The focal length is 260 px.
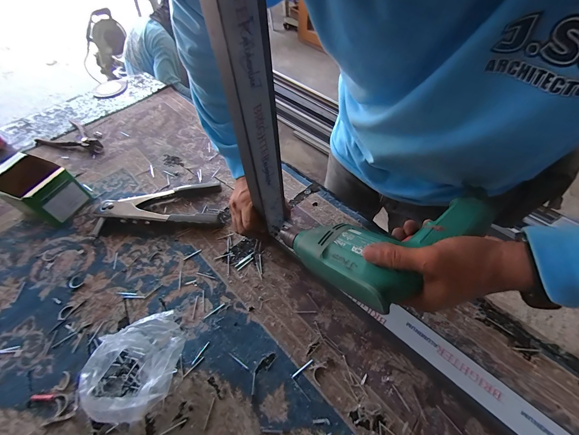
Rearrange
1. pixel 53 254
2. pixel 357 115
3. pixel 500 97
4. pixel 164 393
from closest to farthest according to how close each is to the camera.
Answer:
pixel 500 97, pixel 164 393, pixel 357 115, pixel 53 254

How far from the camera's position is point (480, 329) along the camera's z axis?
38.5cm

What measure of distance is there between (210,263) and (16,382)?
11.96 inches

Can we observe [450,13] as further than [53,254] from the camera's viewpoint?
No

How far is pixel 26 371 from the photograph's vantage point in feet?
1.226

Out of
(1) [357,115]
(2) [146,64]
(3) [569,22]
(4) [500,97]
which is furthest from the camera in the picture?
(2) [146,64]

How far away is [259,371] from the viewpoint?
1.194ft

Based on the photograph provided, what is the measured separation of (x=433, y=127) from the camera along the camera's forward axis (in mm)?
269

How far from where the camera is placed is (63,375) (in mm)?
369

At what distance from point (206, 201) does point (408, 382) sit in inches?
18.46

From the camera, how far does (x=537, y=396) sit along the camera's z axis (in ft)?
1.099

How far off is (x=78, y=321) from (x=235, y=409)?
0.289 metres

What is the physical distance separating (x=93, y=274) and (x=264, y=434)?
1.258 feet

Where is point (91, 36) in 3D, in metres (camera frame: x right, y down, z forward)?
(-1.580, -1.447, 2.059)

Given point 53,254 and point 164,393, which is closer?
point 164,393

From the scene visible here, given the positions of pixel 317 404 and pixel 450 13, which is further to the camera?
pixel 317 404

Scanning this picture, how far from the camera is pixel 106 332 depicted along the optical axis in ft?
1.317

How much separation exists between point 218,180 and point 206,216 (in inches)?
4.46

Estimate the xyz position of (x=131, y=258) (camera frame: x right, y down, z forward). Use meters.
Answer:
(-0.292, 0.076, 0.474)

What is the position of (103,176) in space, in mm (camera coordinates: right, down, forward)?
(-437, -97, 604)

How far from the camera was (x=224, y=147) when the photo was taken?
440 mm

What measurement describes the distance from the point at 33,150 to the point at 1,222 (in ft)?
0.738

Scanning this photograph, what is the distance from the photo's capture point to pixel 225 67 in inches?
9.37
